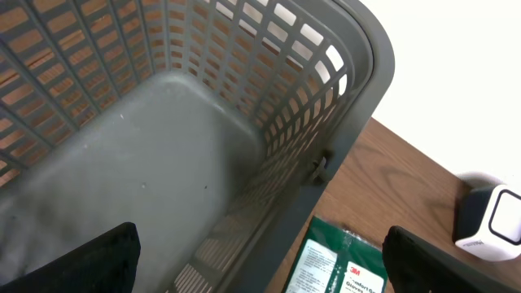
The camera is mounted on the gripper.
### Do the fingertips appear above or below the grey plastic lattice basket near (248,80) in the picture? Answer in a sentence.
The fingertips appear below the grey plastic lattice basket near (248,80) in the picture.

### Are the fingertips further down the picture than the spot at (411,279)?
No.

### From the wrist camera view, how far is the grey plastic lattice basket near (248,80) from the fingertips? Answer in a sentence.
The grey plastic lattice basket near (248,80) is located 32.1 centimeters from the end effector's fingertips.

